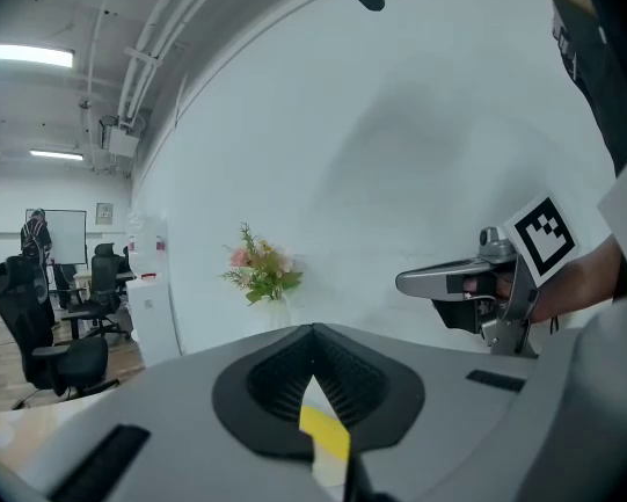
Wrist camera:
how far away is the spot at pixel (209, 248) from the camera in this shot
(Unit: cm)
=> 69.2 centimeters from the camera.
How far is the spot at pixel (216, 324) from me, looking through this camera in cm?
=> That's 70.4 centimeters.
Check whether the distance from the camera to the spot at pixel (179, 122) is below 58 centimeters.
=> no
What distance separates the spot at pixel (307, 81) from the camera in cm?
=> Its depth is about 39.1 centimeters.
Quick one: depth of the spot at pixel (355, 292) in cm?
=> Somewhere near 36.8 centimeters.
I want to know how far the spot at pixel (300, 239) is from the camera. (Unit: cm)
=> The depth is 43.4 centimeters.
